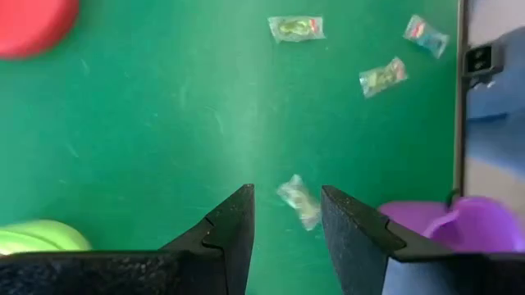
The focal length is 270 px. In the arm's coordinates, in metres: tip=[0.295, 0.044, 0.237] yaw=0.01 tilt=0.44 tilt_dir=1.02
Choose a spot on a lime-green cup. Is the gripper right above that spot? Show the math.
Lime-green cup: pixel (37, 236)
Spot straight below the gripper: (228, 169)
Gap right in the picture ~ -0.171 m
Gap up in the picture ~ -0.049 m
Picture right, in the arm's axes = (cos(yaw), sin(yaw)) = (cos(0.01), sin(0.01)) = (1.000, 0.010)
Picture up, in the arm's axes = (-sin(yaw), cos(yaw)) = (-0.010, 1.000)
Move = gap right * picture right + gap up * picture up = -0.171 * (1.000, 0.010) + (-0.049) * (-0.010, 1.000) = (-0.171, -0.051) m
Target = tip + move = (0.295, 0.044) + (-0.171, -0.051) = (0.124, -0.007) m
Distance to move = sqrt((-0.171)**2 + (-0.051)**2) = 0.178 m
Lined up (within 0.02 m)? 0.178 >= 0.02, so no
